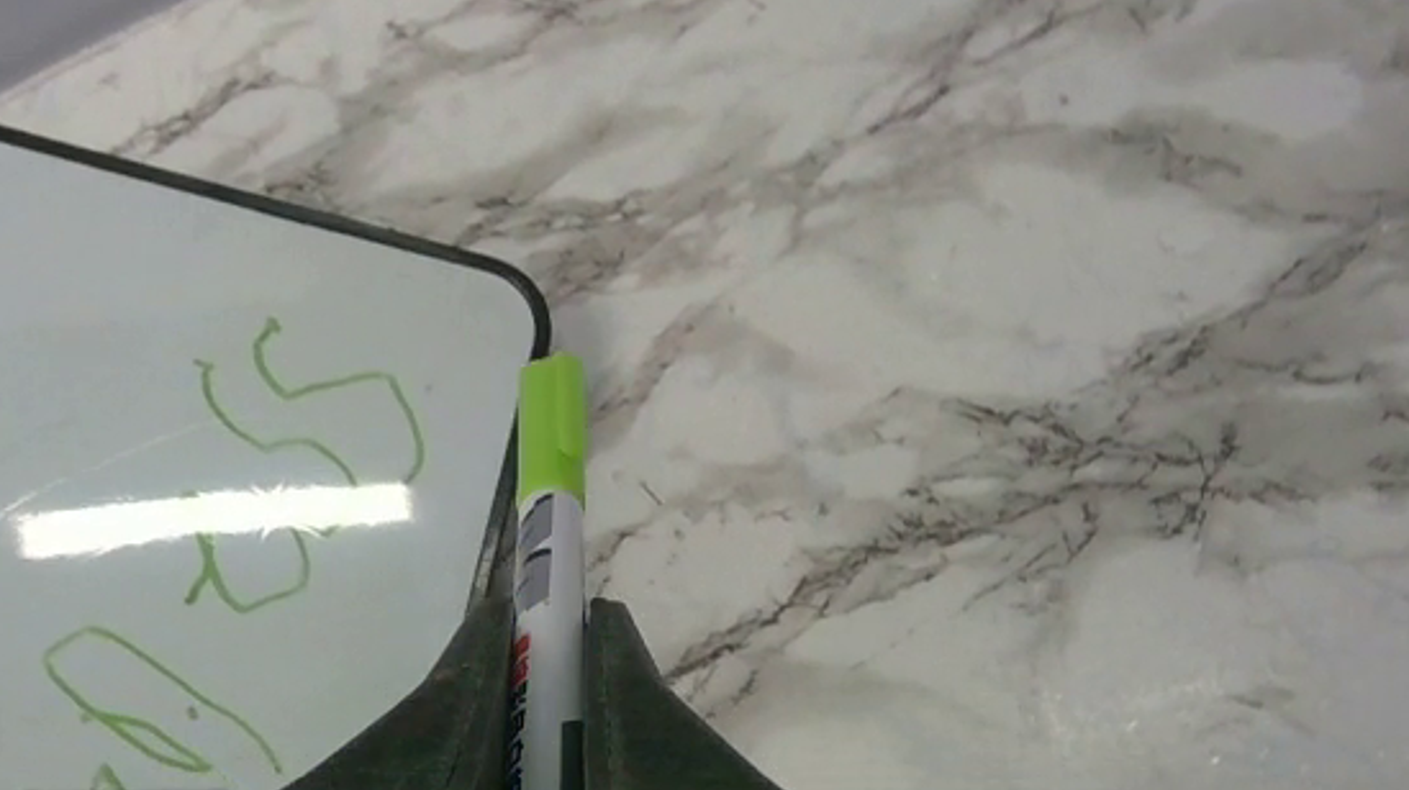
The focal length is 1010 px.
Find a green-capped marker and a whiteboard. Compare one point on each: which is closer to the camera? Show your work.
Green-capped marker: at (550, 386), depth ≈ 17.4 cm
Whiteboard: at (139, 450), depth ≈ 30.5 cm
Compare the depths: 17.4 < 30.5
Closer to the camera: green-capped marker
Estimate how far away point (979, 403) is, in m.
0.306
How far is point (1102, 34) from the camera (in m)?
0.331
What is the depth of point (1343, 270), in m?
0.282
